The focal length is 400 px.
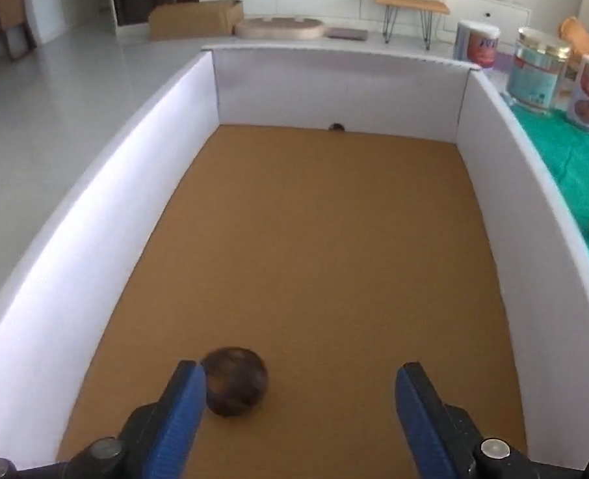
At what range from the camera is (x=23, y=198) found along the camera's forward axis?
135.0 centimetres

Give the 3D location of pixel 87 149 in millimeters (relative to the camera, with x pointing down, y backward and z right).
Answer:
(-406, -1565, -903)

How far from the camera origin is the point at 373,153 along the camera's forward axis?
0.413m

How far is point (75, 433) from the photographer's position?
0.659 feet

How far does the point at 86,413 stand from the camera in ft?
0.693

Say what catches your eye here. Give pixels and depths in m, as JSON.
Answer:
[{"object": "white-walled box", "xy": [510, 199], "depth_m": 0.275}, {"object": "dark fruit", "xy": [234, 379], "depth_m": 0.205}]

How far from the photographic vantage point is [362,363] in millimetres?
241

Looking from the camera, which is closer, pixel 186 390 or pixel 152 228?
pixel 186 390

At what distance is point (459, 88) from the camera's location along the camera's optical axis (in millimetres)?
391

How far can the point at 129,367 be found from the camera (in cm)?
23.7

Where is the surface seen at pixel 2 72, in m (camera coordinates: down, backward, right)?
(-1.582, -2.729, -2.662)

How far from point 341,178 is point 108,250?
22.3 cm

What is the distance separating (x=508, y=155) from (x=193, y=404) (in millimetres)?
289

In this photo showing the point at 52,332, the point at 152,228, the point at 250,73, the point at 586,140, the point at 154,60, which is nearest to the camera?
the point at 52,332

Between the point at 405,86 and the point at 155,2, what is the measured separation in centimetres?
309.4

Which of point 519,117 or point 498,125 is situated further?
point 519,117

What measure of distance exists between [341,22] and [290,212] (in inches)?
106.09

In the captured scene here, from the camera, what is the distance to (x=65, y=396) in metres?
0.204
